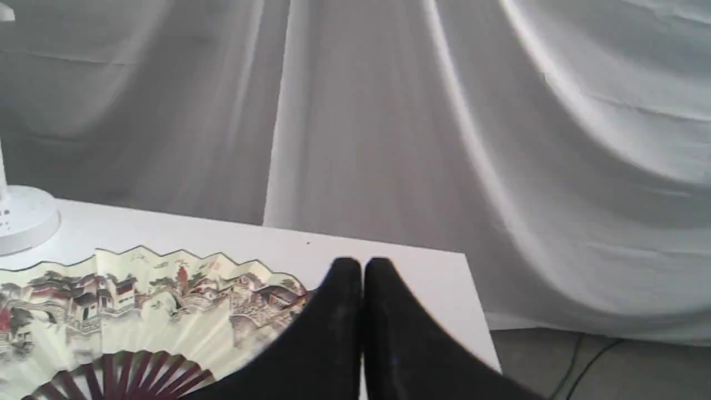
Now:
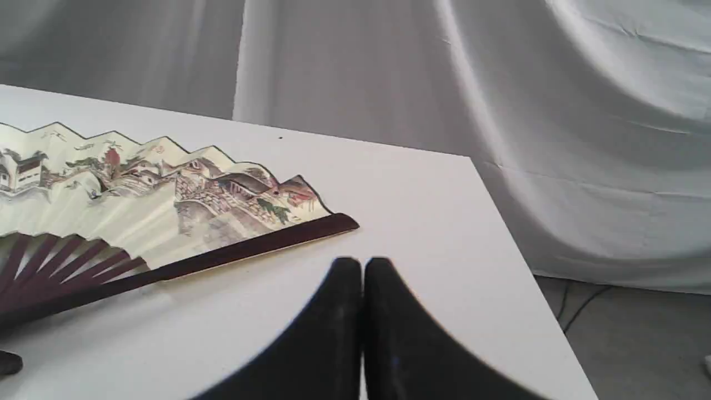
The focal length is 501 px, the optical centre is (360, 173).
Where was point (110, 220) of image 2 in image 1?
[185, 336]
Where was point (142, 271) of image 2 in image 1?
[211, 382]
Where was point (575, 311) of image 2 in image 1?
[585, 366]
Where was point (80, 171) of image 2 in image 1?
[160, 291]
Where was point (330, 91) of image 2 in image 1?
[352, 163]
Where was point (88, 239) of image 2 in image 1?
[171, 354]
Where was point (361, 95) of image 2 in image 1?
[380, 166]
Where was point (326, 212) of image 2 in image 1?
hidden
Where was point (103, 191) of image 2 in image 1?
[178, 308]
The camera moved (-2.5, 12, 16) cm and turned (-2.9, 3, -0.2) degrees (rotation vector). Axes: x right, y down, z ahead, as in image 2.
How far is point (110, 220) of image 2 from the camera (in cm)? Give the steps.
In image 1: (185, 336)
Lens distortion: small
Corrected for the turn = (185, 336) rotated by (2.9, -3, 0.2) degrees = (157, 311)
Disparity in y = 311 - 220 = 91 px
Pixels from centre = 311 - 173 = 138 px
Depth = (focal length * move down - pixels from centre * move ahead) / disparity = (501 * 12 - 138 * 16) / 91 = (6012 - 2208) / 91 = 3804 / 91 = 41.8 cm
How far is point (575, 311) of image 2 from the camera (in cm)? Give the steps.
In image 1: (585, 366)
Lens distortion: small
Corrected for the turn = (585, 366) rotated by (2.9, -3, 0.2) degrees = (550, 334)
Disparity in x = 550 - 575 = -25 px
Pixels from centre = 550 - 360 = 190 px
Depth = (focal length * move right - pixels from centre * move ahead) / disparity = (501 * (-2.5) - 190 * 16) / (-25) = (-1252.5 - 3040) / (-25) = -4292.5 / (-25) = 171.7 cm
